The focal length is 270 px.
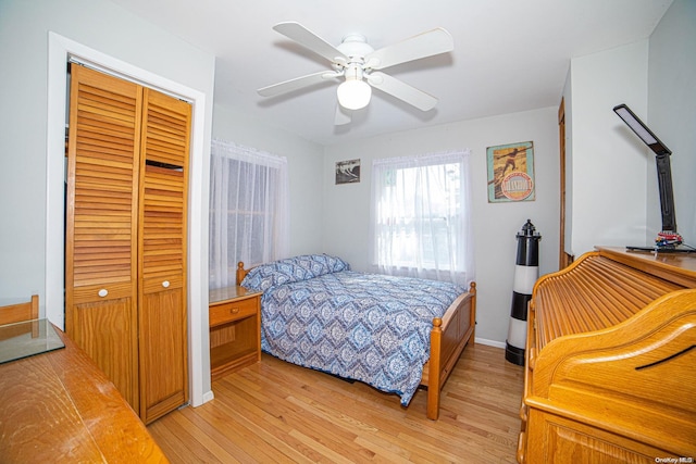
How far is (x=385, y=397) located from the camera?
2133 millimetres

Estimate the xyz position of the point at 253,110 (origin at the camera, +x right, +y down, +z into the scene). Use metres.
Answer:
(-1.03, -1.33, 2.97)

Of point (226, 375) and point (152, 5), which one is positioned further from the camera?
point (226, 375)

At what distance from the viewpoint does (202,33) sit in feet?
5.74

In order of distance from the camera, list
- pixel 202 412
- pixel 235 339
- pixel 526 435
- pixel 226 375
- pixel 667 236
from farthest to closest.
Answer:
pixel 235 339, pixel 226 375, pixel 202 412, pixel 667 236, pixel 526 435

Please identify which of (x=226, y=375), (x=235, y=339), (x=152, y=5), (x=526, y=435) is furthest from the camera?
(x=235, y=339)

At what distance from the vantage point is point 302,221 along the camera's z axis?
12.8 ft

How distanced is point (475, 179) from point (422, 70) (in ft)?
4.99

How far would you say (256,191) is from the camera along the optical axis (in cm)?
317

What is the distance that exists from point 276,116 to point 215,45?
127cm

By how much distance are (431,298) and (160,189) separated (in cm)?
220

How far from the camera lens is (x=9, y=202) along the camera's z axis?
1.22 m

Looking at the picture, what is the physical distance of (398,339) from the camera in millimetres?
1955

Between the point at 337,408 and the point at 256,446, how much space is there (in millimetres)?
598

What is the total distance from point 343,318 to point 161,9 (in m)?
2.35

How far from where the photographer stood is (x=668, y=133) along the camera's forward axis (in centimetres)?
152

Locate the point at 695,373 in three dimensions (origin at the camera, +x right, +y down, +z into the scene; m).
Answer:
(0.74, 0.30, 0.58)

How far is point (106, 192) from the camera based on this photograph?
152 cm

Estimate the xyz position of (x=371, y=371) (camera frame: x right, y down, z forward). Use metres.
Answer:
(0.18, 1.05, 2.05)

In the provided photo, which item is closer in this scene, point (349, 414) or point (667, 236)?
point (667, 236)

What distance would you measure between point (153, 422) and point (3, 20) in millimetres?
2263

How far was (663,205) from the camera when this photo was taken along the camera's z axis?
138cm

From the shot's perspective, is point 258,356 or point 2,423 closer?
point 2,423
